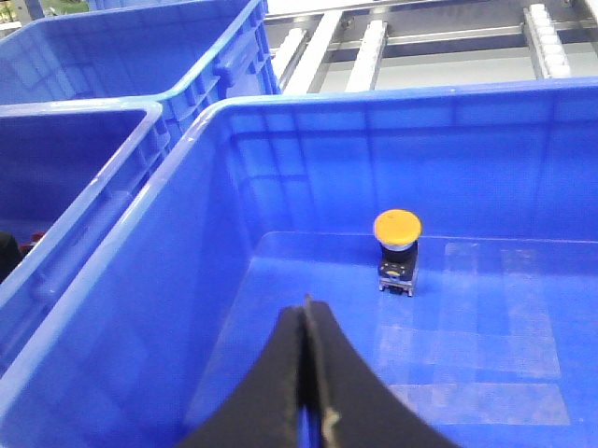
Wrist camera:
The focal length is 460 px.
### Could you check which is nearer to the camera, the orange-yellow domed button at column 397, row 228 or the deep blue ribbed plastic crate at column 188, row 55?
The orange-yellow domed button is closest.

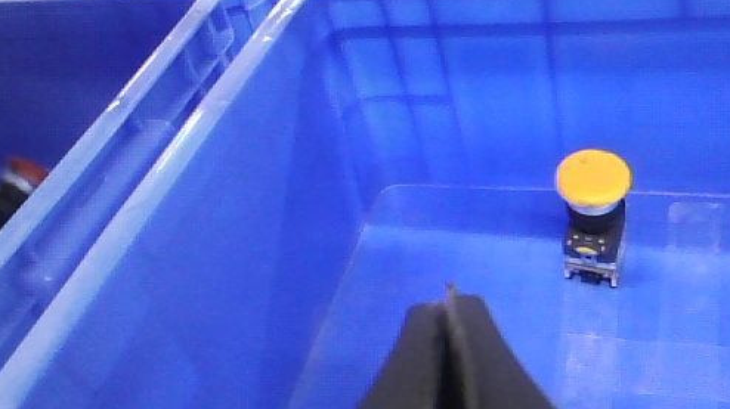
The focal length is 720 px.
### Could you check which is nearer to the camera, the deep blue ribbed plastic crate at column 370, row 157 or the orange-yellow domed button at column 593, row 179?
The orange-yellow domed button is closest.

